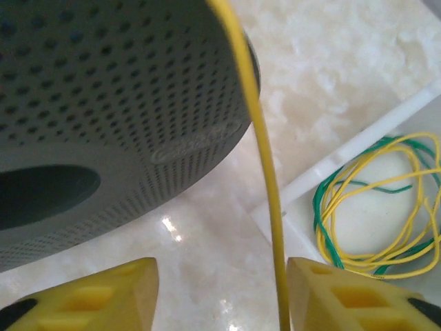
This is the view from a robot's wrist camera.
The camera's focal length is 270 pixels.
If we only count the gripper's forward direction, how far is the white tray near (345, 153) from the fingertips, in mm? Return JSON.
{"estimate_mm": 88}
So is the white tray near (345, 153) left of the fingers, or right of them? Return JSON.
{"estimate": "right"}
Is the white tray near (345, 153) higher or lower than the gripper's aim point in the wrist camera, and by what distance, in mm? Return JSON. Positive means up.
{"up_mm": 7}
